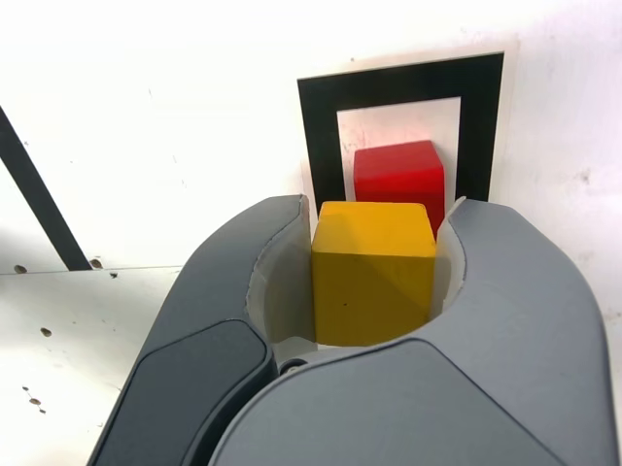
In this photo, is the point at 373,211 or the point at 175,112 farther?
the point at 175,112

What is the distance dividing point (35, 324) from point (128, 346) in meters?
0.08

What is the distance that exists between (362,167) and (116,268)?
19.4cm

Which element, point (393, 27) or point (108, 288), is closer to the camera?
point (393, 27)

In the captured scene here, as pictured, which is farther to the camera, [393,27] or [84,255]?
[84,255]

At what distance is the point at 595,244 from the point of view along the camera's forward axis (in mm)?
219

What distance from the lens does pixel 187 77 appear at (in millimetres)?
195

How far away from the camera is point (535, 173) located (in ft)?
0.66

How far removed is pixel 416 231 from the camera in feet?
0.42

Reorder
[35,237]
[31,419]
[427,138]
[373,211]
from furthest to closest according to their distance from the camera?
1. [31,419]
2. [35,237]
3. [427,138]
4. [373,211]

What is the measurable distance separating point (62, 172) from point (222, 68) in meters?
0.12

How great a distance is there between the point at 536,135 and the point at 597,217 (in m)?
0.06

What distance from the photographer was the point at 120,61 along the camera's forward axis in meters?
0.19

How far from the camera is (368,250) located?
4.72 inches

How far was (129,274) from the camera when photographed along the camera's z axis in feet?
0.89

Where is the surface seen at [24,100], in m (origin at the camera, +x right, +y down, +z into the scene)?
(-0.159, -0.075, 0.210)

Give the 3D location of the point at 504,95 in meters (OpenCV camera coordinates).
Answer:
(0.096, -0.067, 0.183)

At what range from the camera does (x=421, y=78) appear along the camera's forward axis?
183mm

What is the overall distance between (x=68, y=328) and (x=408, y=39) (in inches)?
12.91

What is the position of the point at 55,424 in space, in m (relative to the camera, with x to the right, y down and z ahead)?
(-0.267, 0.203, 0.398)

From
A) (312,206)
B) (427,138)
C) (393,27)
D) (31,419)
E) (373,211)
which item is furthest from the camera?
(31,419)

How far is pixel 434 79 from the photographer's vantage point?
7.20 inches

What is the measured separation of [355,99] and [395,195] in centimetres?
5.7
